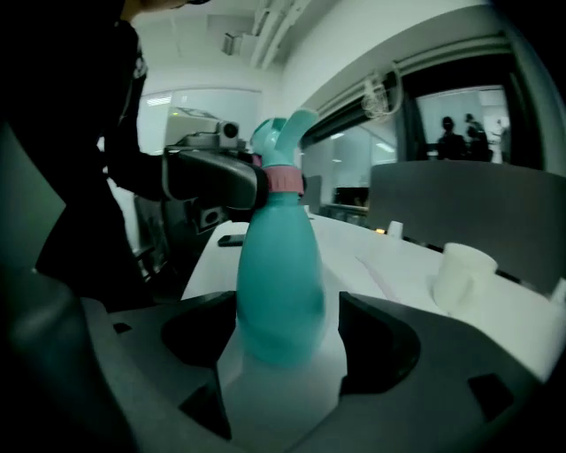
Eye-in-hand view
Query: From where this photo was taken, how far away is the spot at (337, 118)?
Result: 1169 mm
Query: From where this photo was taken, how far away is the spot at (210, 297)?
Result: 69 mm
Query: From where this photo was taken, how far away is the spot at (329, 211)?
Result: 1825 mm
